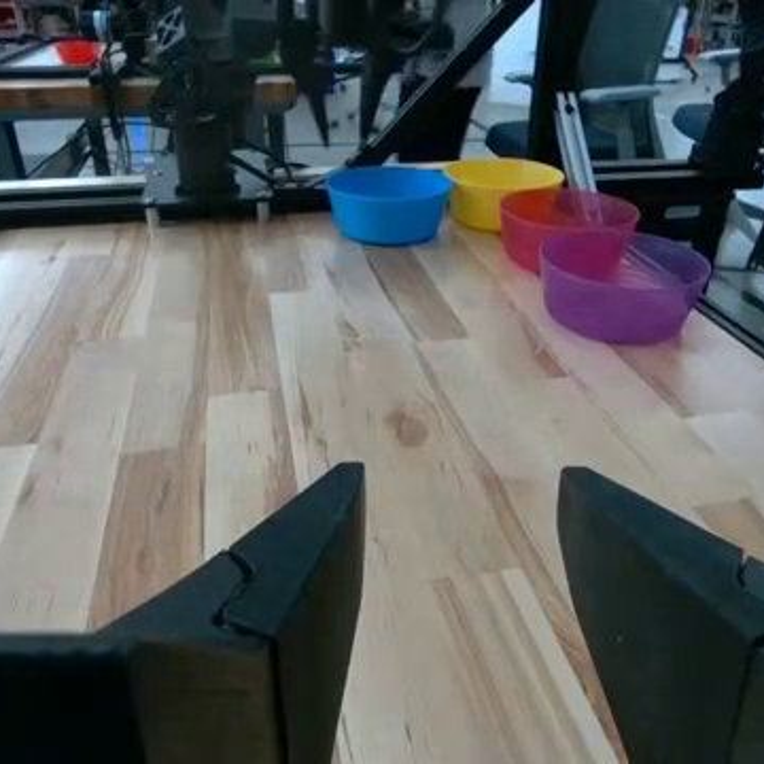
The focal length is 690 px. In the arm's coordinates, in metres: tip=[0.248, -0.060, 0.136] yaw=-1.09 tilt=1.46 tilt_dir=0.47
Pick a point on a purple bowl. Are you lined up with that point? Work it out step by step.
Purple bowl: pixel (622, 310)
Spot straight below the gripper: below the picture
Gap right in the picture ~ 0.138 m
Gap up in the picture ~ 0.342 m
Picture right, in the arm's axes = (cos(yaw), sin(yaw)) = (cos(-1.09), sin(-1.09)) = (0.462, -0.887)
Picture up, in the arm's axes = (-sin(yaw), cos(yaw)) = (0.887, 0.462)
Move = gap right * picture right + gap up * picture up = 0.138 * (0.462, -0.887) + 0.342 * (0.887, 0.462) = (0.367, 0.036) m
Target = tip + move = (0.248, -0.060) + (0.367, 0.036) = (0.615, -0.024) m
Length of the move = sqrt(0.367**2 + 0.036**2) = 0.369 m
Lined up (within 0.02 m)? 0.369 >= 0.02, so no
